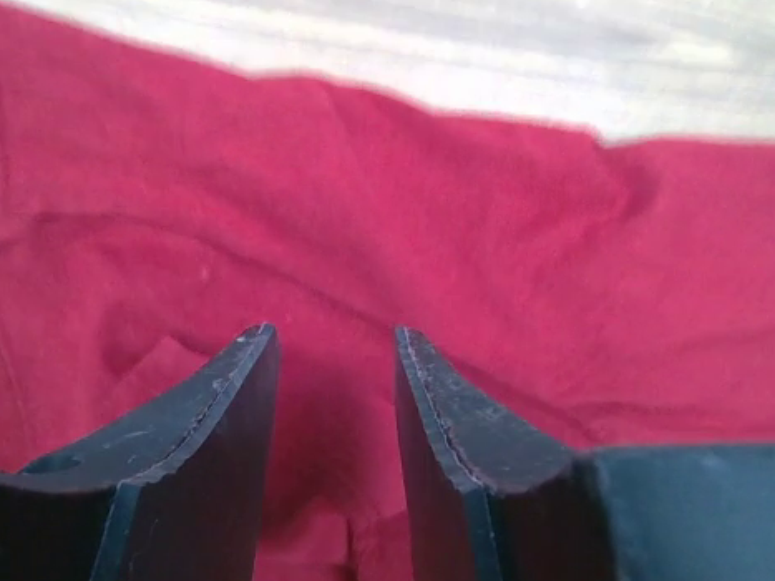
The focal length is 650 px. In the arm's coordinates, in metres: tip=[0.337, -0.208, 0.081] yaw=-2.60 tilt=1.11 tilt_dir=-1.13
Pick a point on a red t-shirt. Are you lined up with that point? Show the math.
Red t-shirt: at (68, 209)
Going straight down, the gripper lands at: (307, 359)
Gap right in the picture ≈ -0.074 m
Gap up in the picture ≈ 0.044 m
Picture right, in the arm's axes = (cos(yaw), sin(yaw)) = (cos(-2.60), sin(-2.60)) = (-0.857, -0.516)
Picture up, in the arm's axes = (-sin(yaw), cos(yaw)) = (0.516, -0.857)
Move = gap right · picture right + gap up · picture up = -0.074 · (-0.857, -0.516) + 0.044 · (0.516, -0.857) = (0.086, 0.000) m
New position = tip + move = (0.337, -0.208) + (0.086, 0.000) = (0.423, -0.208) m
Distance to move = √(0.086² + 0.000²) = 0.086 m
Lined up (within 0.02 m)? 0.086 ≥ 0.02, so no
